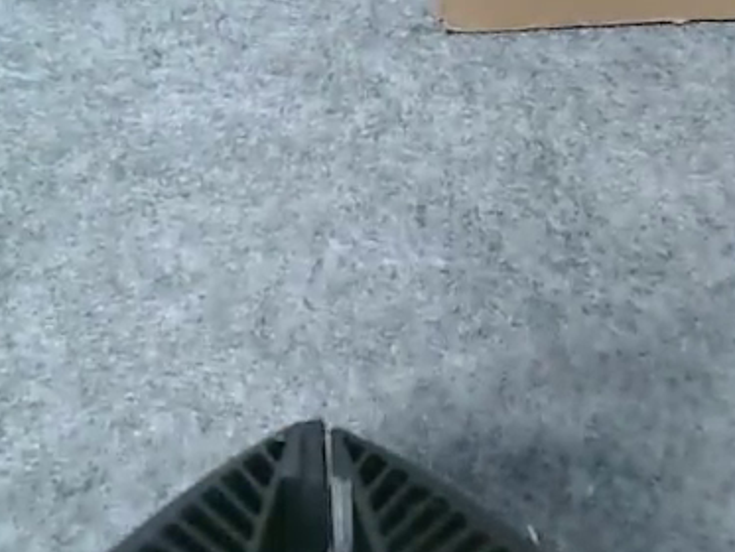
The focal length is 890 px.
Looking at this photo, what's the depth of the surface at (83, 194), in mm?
215 mm

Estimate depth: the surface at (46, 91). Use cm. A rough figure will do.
23 cm

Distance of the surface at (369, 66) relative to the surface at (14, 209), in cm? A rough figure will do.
10 cm

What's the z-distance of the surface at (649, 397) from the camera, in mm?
192 mm

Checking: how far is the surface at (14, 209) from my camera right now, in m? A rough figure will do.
0.21 m

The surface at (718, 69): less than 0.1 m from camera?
nope

